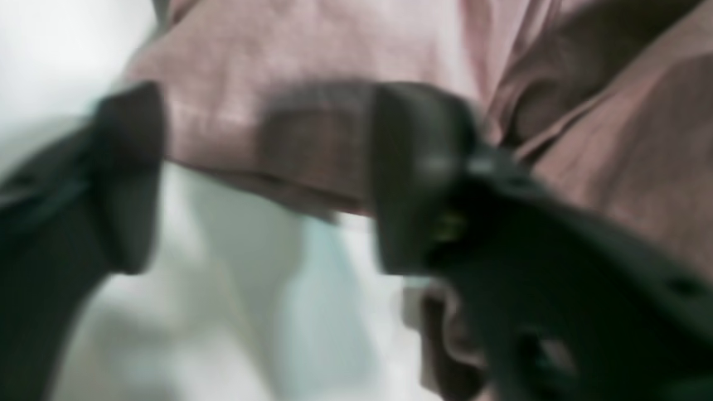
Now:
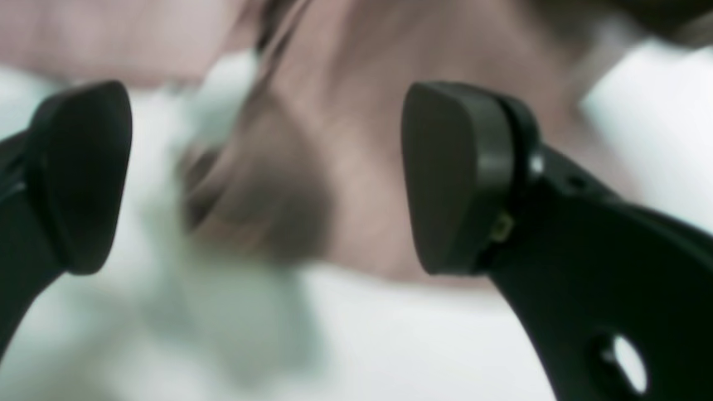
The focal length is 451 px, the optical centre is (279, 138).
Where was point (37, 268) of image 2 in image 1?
on the gripper
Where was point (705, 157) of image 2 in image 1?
out of view
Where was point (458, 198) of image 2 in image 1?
on the gripper
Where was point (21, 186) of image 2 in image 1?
on the gripper
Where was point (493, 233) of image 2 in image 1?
on the gripper
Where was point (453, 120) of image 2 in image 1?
on the gripper
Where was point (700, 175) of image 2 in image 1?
out of view
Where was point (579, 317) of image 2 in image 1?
on the gripper
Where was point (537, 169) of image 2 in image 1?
on the gripper
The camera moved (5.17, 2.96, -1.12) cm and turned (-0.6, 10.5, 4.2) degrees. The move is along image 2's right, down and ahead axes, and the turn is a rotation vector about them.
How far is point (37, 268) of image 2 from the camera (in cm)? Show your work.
In image 1: it moves with the camera, so can't triangulate
Depth ≈ 7.9 cm
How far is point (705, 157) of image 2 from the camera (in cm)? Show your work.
In image 1: out of view, so can't triangulate
Depth ≈ 21.8 cm
